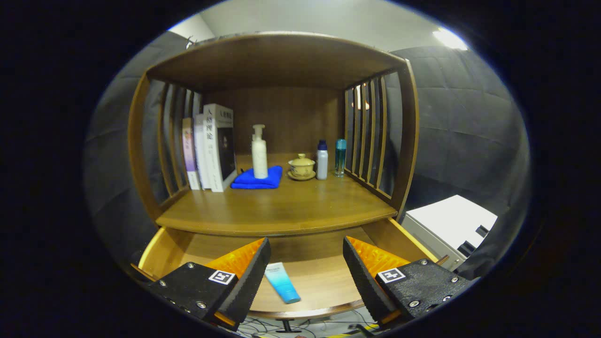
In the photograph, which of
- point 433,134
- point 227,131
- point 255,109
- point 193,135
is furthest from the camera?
point 433,134

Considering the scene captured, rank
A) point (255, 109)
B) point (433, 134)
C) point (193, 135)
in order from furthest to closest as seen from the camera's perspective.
point (433, 134)
point (255, 109)
point (193, 135)

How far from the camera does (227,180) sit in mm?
425

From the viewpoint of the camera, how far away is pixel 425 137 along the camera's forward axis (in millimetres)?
769

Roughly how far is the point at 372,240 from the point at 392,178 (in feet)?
3.01

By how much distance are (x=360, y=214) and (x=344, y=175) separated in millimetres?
258

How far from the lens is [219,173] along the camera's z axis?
1.189ft

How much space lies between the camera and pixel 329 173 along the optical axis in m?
0.54

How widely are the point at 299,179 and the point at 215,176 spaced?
0.24m

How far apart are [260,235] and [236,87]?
519 mm

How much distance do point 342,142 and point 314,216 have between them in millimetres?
299

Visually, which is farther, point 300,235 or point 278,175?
point 278,175

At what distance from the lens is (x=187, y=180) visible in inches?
14.15

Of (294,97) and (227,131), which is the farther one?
(294,97)

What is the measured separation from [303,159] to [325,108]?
0.24m

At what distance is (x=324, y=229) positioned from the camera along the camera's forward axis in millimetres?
243

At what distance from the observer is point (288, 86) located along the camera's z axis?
0.46 meters

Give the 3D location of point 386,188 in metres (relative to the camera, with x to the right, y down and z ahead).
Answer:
(0.671, 0.129, 1.138)

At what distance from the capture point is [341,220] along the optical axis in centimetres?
26.0

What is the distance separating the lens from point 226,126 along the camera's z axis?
0.40m

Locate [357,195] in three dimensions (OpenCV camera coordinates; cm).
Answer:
(13.0, 5.7, 36.0)

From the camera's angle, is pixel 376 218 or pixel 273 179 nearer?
pixel 376 218

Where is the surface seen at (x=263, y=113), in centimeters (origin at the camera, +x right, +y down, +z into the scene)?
(-14.3, -24.3, 47.9)
